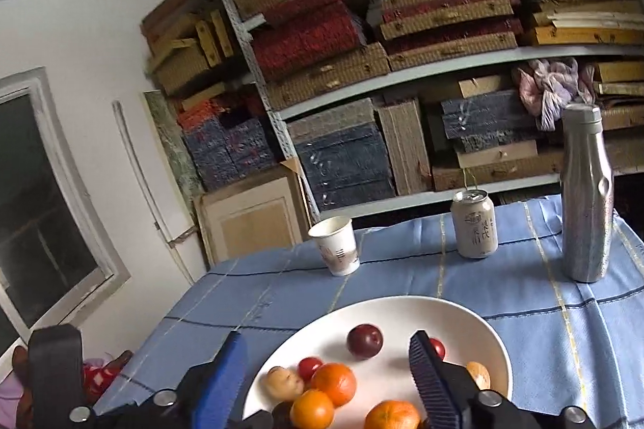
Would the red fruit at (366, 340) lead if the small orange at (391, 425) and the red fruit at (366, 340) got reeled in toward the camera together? No
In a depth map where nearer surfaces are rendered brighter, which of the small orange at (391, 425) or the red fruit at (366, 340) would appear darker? The red fruit
